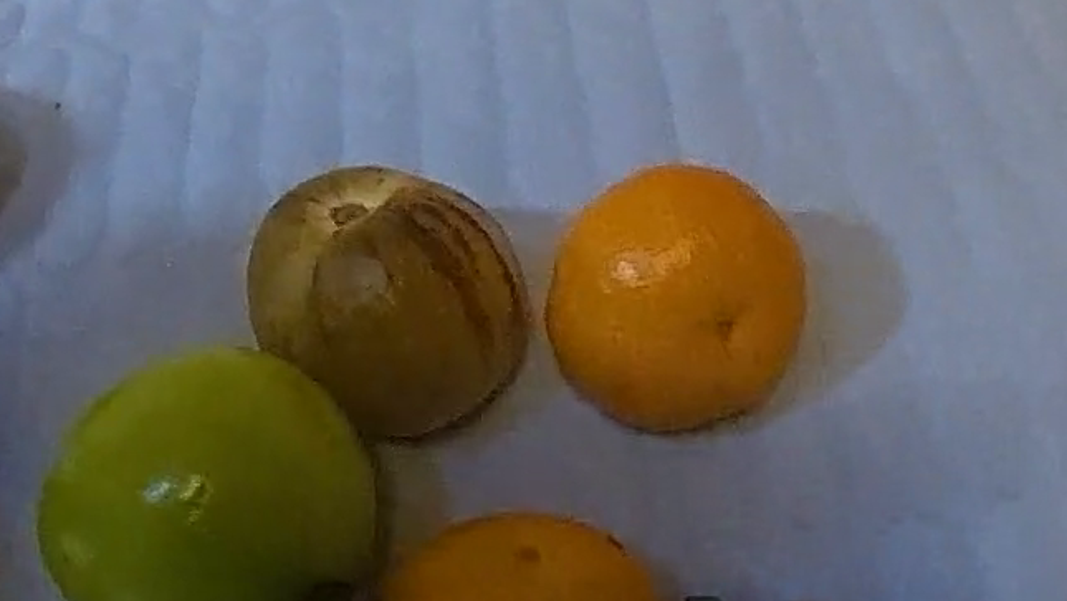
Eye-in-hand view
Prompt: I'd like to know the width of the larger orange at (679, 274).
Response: 0.039 metres

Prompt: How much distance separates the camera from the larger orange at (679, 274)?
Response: 0.182 metres

